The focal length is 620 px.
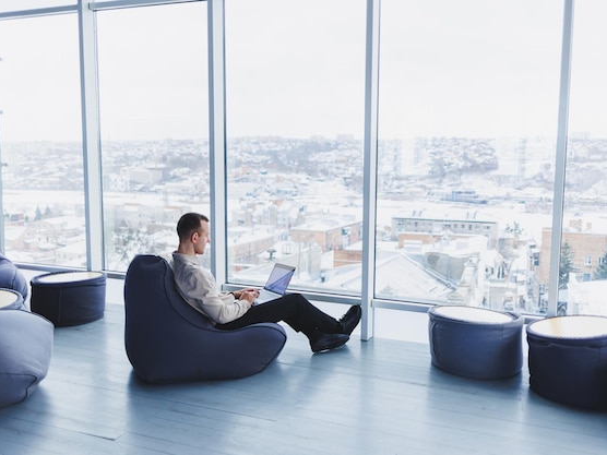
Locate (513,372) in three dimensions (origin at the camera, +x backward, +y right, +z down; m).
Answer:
(-4.00, 1.36, 0.94)

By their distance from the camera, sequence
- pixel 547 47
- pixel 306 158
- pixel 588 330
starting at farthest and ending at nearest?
pixel 306 158, pixel 547 47, pixel 588 330

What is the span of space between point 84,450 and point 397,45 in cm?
348

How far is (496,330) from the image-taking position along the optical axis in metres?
3.89

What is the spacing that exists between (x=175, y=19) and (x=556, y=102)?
3355 millimetres

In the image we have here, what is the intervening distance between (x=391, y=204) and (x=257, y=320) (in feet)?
4.85

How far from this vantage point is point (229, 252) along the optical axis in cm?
556

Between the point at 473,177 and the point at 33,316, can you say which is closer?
the point at 33,316

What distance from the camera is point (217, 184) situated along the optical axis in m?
5.37

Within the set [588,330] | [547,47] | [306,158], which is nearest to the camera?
[588,330]

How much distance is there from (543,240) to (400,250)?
1057 mm

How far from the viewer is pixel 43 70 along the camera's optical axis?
626cm

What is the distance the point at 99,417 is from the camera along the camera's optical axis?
133 inches

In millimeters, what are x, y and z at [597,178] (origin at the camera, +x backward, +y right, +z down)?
(-4207, 2009, -336)

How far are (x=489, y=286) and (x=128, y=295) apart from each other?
2583 mm

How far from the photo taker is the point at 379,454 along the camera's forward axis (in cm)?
295

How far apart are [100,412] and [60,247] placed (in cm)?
335

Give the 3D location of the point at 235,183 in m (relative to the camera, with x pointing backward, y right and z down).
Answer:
(-5.50, -0.61, -0.39)

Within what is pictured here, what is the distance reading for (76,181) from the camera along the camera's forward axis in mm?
6195

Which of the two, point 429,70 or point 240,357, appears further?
point 429,70

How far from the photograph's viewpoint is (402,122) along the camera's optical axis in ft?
15.5

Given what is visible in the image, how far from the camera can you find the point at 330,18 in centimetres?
496
